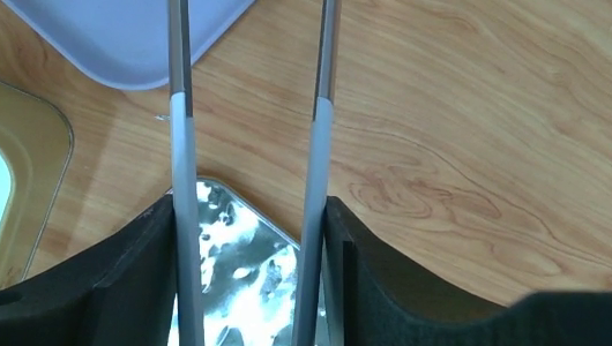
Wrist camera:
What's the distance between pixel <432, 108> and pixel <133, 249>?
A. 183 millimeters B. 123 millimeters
A
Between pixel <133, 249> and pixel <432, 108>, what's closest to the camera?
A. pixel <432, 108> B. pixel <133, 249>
B
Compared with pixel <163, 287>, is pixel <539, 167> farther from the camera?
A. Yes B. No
A
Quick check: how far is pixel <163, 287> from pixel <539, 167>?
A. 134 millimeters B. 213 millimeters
B
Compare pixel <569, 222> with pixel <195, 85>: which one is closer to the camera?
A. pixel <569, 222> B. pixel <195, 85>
B
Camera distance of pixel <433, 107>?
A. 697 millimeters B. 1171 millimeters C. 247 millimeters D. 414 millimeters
C
